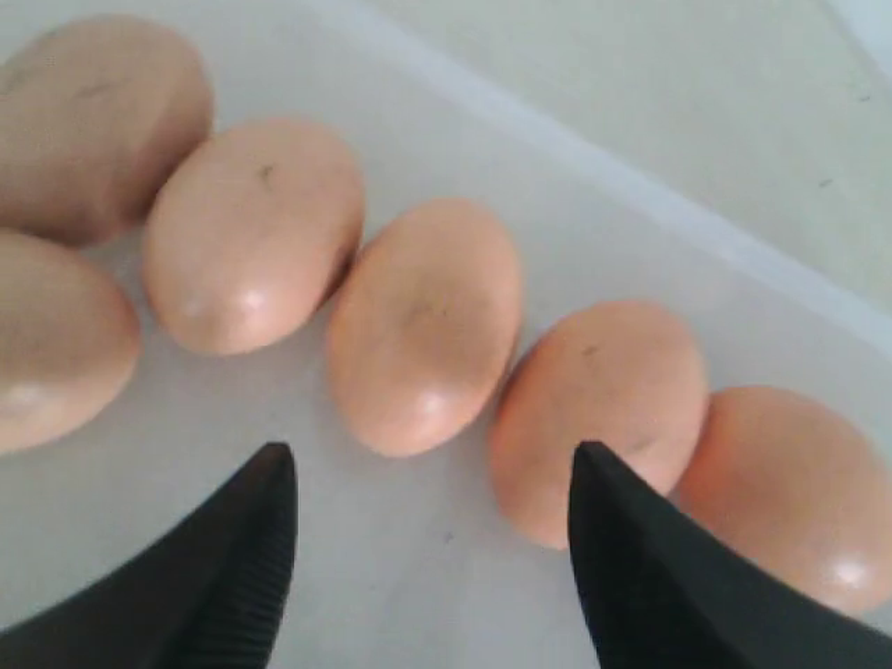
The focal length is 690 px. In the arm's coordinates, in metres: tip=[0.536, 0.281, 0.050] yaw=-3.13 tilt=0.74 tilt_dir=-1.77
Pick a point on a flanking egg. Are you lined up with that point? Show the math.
Flanking egg: pixel (251, 232)
Where the gripper would land, going straight down: (396, 512)
Offset right in the image ≈ -0.037 m
Offset up in the image ≈ 0.050 m
Image right, in the arm's axes = (cos(yaw), sin(yaw)) = (cos(-3.13), sin(-3.13)) = (-1.000, -0.012)
Image up, in the arm's axes = (-sin(yaw), cos(yaw)) = (0.012, -1.000)
Move = offset right × image right + offset up × image up = -0.037 × (-1.000, -0.012) + 0.050 × (0.012, -1.000) = (0.038, -0.050) m
Target = tip + move = (0.536, 0.281) + (0.038, -0.050) = (0.574, 0.231) m
Length of the move = √(0.038² + (-0.050)²) = 0.063 m
Lined up (within 0.02 m)? 0.063 ≥ 0.02, so no
